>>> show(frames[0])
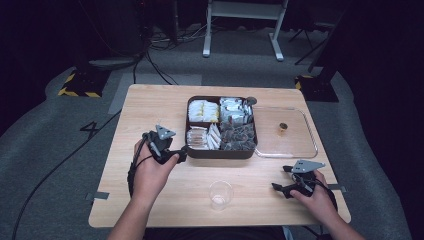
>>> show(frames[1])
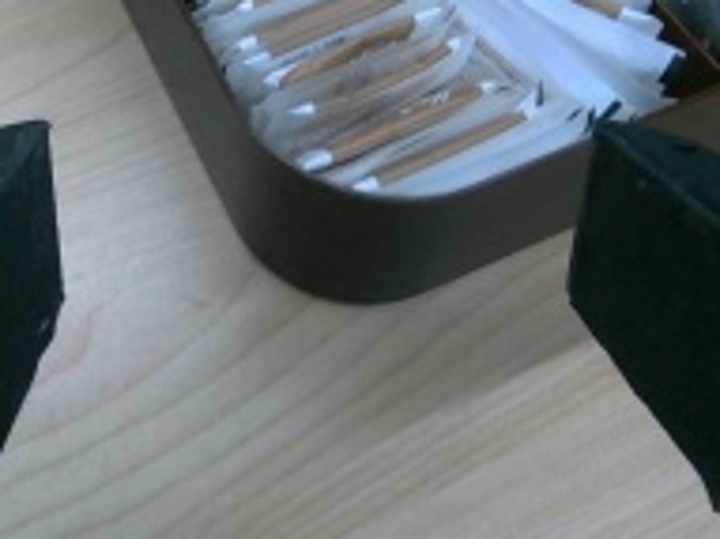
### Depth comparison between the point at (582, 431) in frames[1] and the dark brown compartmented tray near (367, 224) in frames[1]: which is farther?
the point at (582, 431) in frames[1]

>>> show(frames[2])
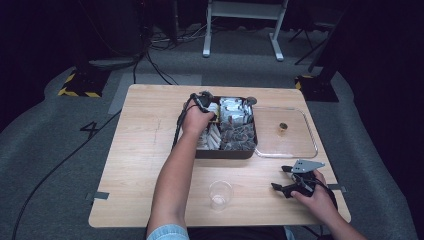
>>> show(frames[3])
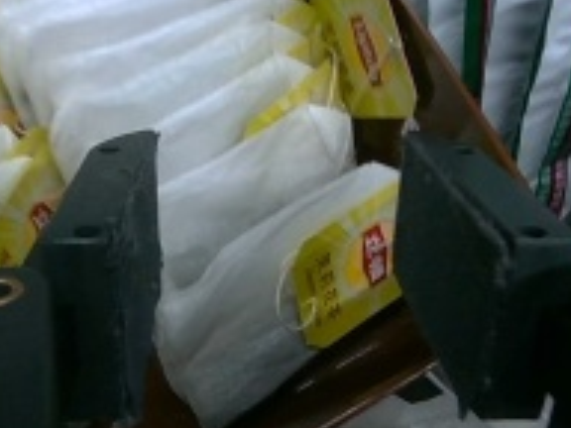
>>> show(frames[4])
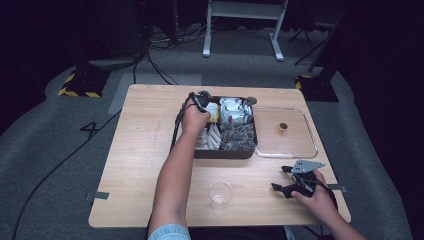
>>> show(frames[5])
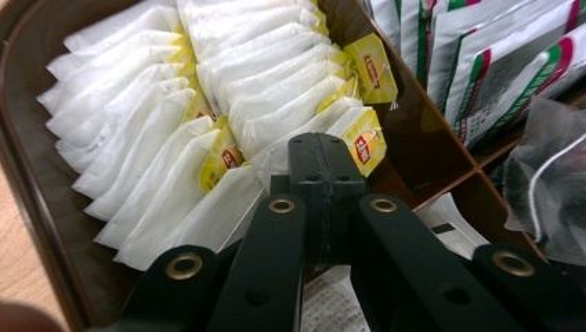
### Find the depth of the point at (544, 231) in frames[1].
roughly 247 mm

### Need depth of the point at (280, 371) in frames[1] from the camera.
roughly 230 mm

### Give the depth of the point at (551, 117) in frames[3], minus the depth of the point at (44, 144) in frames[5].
28 mm

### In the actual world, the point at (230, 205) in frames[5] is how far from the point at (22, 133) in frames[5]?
roughly 68 mm

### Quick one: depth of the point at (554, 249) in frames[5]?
roughly 97 mm

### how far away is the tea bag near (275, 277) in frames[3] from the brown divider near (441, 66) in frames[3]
roughly 47 mm

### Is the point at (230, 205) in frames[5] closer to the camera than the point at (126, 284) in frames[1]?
yes

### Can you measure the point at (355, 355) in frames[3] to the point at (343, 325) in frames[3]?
roughly 6 mm

